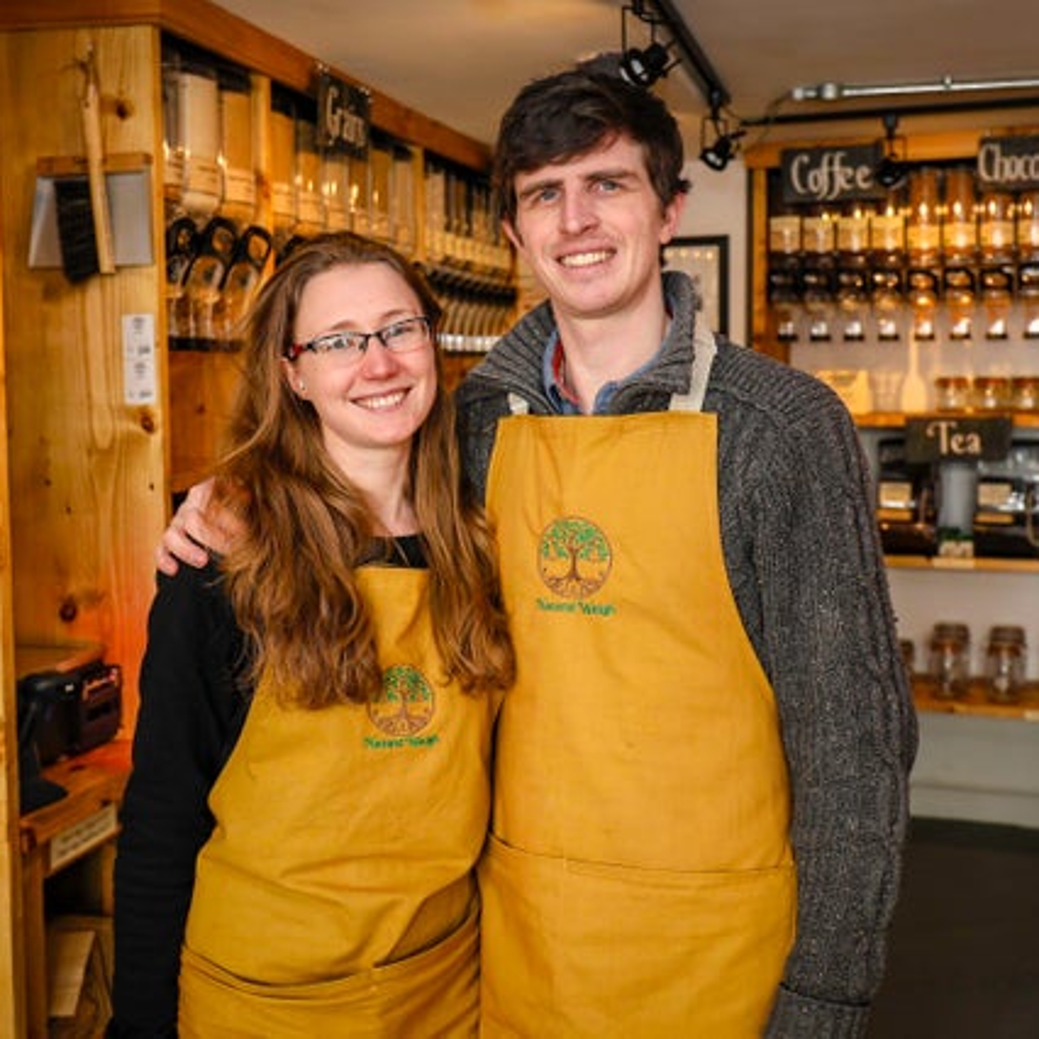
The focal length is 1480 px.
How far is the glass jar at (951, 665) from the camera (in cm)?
506.8
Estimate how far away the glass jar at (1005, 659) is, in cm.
506.6
